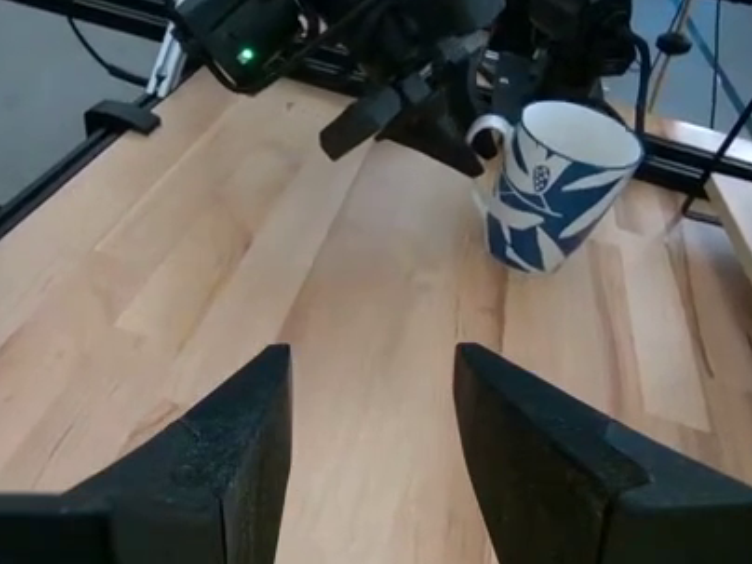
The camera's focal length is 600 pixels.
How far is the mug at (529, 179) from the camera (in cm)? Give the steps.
Actual span ~ 12.5 cm
Opposite edges: (486, 239), (585, 106)
Span in pixels = sqrt((585 - 486)**2 + (239 - 106)**2) = 166 px
Distance from the camera = focal length * actual span / span in pixels = 600 * 12.5 / 166 = 45.2 cm
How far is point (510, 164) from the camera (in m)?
0.428
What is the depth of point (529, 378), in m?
0.089
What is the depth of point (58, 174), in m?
0.459
